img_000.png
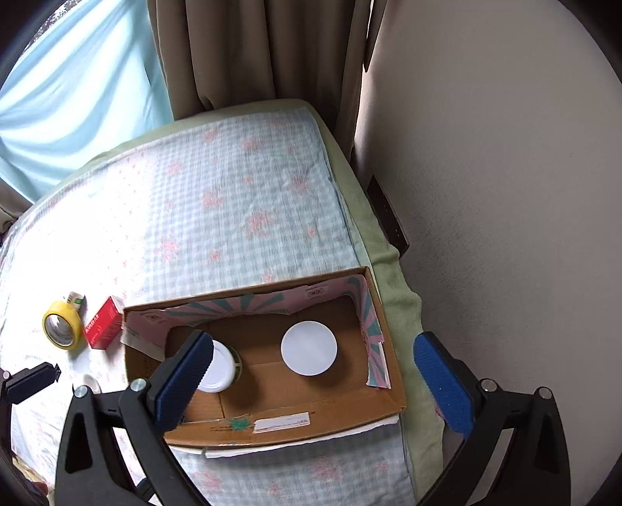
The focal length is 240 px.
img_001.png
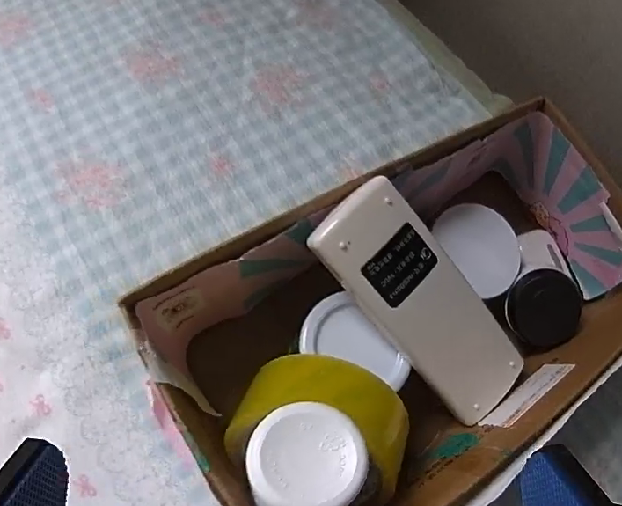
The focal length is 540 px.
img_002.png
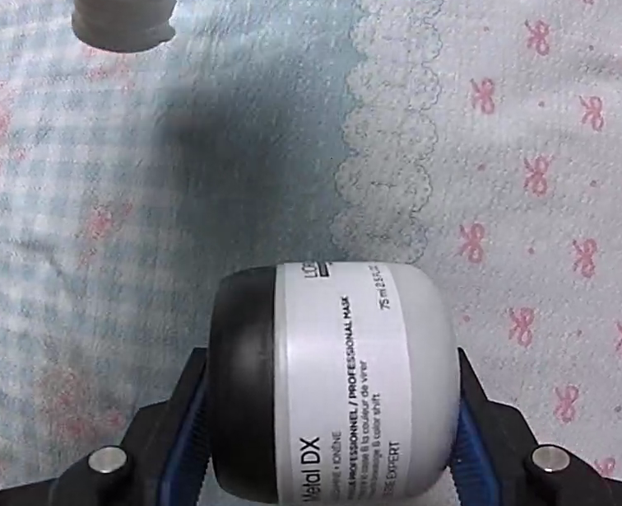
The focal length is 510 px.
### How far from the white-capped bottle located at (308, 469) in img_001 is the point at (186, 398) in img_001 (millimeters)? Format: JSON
{"value_mm": 96}

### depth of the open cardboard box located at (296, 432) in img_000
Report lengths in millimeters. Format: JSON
{"value_mm": 205}

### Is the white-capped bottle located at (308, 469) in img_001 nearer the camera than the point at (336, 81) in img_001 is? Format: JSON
{"value": true}

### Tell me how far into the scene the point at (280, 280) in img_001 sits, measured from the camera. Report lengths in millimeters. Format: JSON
{"value_mm": 351}

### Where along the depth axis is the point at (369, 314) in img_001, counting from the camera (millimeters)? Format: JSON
{"value_mm": 296}

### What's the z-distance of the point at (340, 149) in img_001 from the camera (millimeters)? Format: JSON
{"value_mm": 427}

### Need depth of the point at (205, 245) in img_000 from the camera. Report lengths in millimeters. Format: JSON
{"value_mm": 375}

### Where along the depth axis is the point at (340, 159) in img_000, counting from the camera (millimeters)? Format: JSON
{"value_mm": 486}

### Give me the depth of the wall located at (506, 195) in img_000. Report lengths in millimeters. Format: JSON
{"value_mm": 256}

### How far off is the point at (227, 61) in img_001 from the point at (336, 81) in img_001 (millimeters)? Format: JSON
{"value_mm": 96}

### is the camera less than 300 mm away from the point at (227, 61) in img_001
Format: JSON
{"value": false}

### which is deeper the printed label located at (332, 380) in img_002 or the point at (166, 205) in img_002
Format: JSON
{"value": "point at (166, 205) in img_002"}

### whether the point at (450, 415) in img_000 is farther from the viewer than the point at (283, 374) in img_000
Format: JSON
{"value": false}

